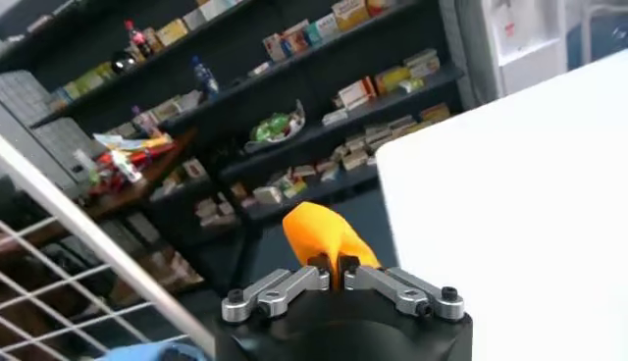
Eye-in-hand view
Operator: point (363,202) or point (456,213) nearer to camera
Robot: Point (456,213)
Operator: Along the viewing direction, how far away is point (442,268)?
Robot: 34 cm
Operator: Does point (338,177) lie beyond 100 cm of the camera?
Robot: Yes
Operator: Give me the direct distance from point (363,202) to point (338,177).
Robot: 22 cm
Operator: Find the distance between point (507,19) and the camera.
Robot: 128 cm
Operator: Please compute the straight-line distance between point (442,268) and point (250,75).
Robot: 152 cm
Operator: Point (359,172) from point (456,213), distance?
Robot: 146 cm
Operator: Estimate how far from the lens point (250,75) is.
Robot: 164 cm
